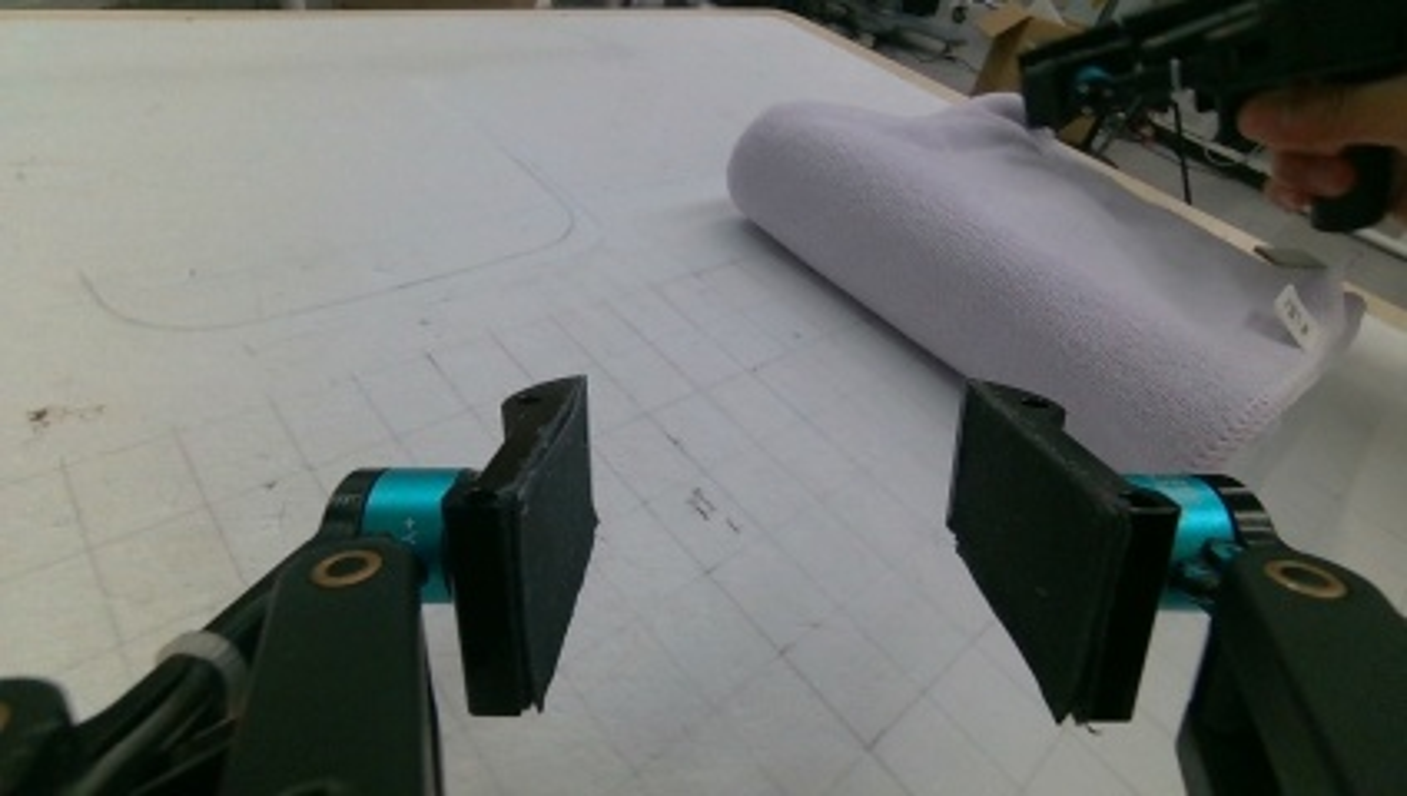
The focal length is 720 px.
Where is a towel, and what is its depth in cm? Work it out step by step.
Pixel: (1063, 290)
Edge pixels: (762, 119), (1288, 401)
Size in pixels = √((1288 - 762)² + (401 - 119)²) = 597 px
Physical size ≈ 18.0 cm
Depth = focal length · physical size / size in pixels = 720 · 18.0 / 597 = 21.7 cm
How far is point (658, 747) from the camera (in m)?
0.13
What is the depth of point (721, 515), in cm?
17.6
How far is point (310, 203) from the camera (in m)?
0.24
